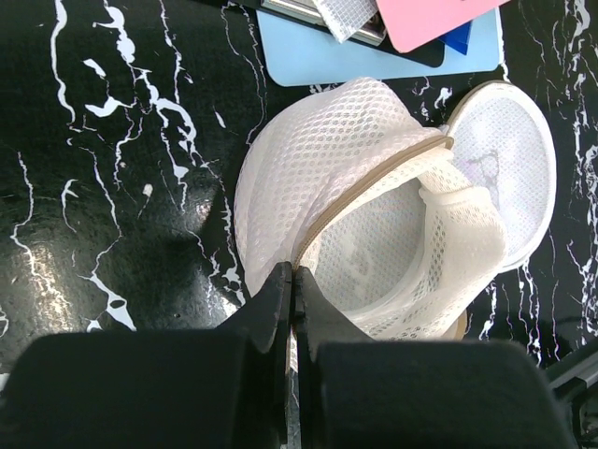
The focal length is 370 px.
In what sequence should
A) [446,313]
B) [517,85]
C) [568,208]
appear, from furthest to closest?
[568,208]
[517,85]
[446,313]

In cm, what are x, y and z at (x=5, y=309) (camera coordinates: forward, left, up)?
(18.0, 14.8, -4.1)

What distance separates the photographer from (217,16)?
213 mm

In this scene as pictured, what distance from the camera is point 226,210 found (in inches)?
8.82

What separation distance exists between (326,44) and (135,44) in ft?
0.389

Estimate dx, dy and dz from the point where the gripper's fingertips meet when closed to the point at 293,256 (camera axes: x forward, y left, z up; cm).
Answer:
(-1.0, 0.1, 0.8)

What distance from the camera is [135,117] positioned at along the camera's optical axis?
0.199m

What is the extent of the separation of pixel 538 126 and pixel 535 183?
0.052 m

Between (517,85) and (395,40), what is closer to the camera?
(395,40)

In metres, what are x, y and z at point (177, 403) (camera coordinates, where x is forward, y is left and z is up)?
(0.031, 0.010, -0.015)

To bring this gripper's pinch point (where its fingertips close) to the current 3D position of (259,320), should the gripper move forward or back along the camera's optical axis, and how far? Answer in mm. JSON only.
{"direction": "back", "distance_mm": 60}

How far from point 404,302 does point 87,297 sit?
17.3 centimetres

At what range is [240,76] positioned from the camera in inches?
8.73

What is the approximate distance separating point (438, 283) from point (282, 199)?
0.312ft

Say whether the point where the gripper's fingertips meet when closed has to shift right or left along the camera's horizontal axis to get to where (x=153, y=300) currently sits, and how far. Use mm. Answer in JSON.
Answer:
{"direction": "left", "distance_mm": 83}

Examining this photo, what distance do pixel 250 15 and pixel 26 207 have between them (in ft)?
0.543

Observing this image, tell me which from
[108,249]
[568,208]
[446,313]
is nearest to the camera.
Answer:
[446,313]

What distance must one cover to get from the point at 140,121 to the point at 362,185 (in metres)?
0.132

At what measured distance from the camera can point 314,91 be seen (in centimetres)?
24.2

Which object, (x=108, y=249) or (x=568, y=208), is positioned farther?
(x=568, y=208)

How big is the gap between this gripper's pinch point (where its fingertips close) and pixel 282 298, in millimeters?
44

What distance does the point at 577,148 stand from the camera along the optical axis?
373 millimetres

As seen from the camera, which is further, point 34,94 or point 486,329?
point 486,329

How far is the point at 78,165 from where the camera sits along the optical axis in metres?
0.189

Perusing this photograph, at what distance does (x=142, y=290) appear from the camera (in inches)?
8.13

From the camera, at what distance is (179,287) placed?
215 millimetres

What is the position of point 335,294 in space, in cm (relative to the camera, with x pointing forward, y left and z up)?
(24.2, -2.4, -4.4)
